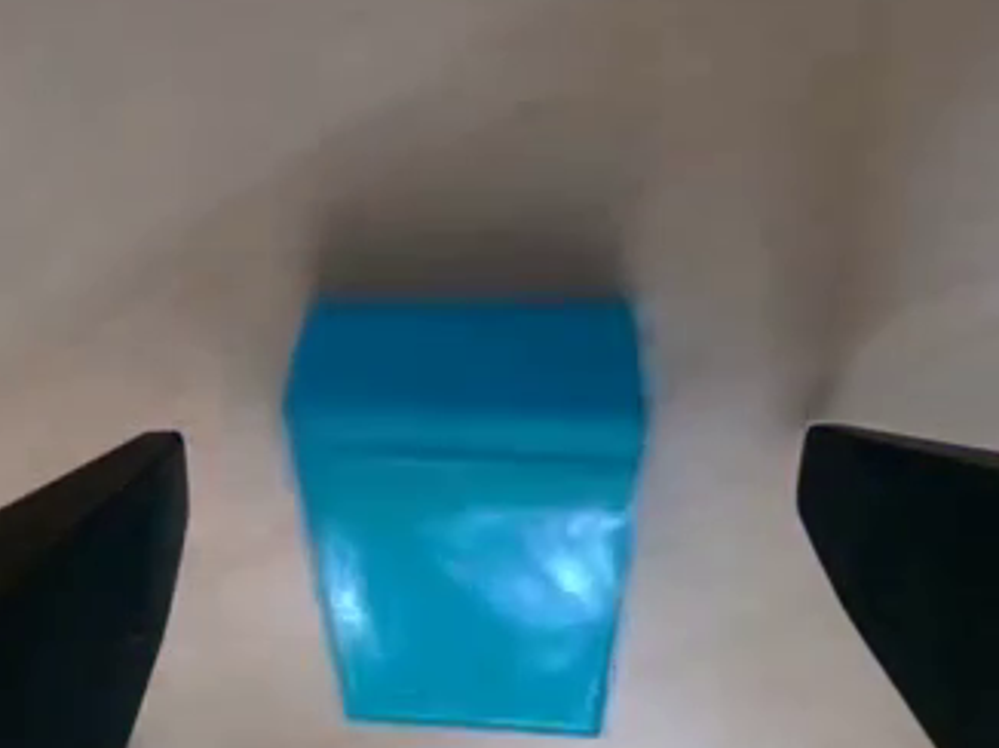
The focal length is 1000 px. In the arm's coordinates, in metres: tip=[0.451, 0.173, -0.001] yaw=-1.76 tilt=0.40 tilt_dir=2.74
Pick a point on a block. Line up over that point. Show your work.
Block: at (464, 510)
Where the gripper would land: (509, 476)
Gap right in the image ≈ -0.005 m
Gap up in the image ≈ 0.009 m, ignoring height (the point only appears below the landing spot because of the viewpoint)
Image right, in the arm's axes = (cos(yaw), sin(yaw)) = (cos(-1.76), sin(-1.76)) = (-0.188, -0.982)
Image up, in the arm's axes = (-sin(yaw), cos(yaw)) = (0.982, -0.188)
Move = gap right · image right + gap up · image up = -0.005 · (-0.188, -0.982) + 0.009 · (0.982, -0.188) = (0.010, 0.003) m
Target = tip + move = (0.451, 0.173) + (0.010, 0.003) = (0.461, 0.176) m
Distance to move = √(0.010² + 0.003²) = 0.010 m
Lined up before the move (within 0.02 m)? 0.010 < 0.02, so yes
